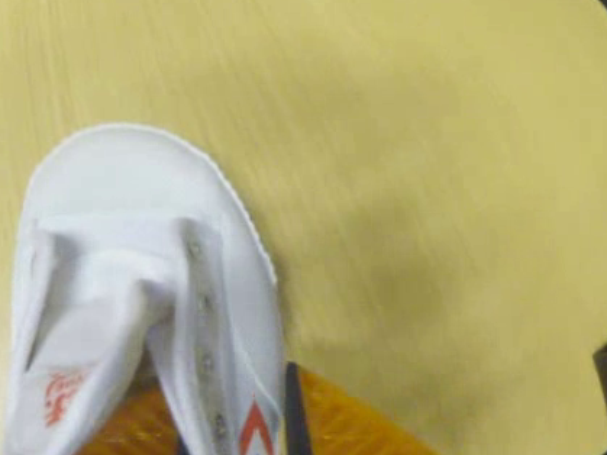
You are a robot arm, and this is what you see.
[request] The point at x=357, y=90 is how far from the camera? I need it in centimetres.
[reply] Looks like 22.9 cm.
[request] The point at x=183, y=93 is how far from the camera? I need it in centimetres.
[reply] Looks like 21.3 cm.
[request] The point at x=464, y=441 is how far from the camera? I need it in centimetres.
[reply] Looks like 18.9 cm.
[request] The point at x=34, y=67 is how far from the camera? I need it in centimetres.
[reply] Looks like 20.3 cm.
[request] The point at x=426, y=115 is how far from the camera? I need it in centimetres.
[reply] Looks like 23.2 cm.
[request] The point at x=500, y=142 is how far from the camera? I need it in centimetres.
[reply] Looks like 23.6 cm.
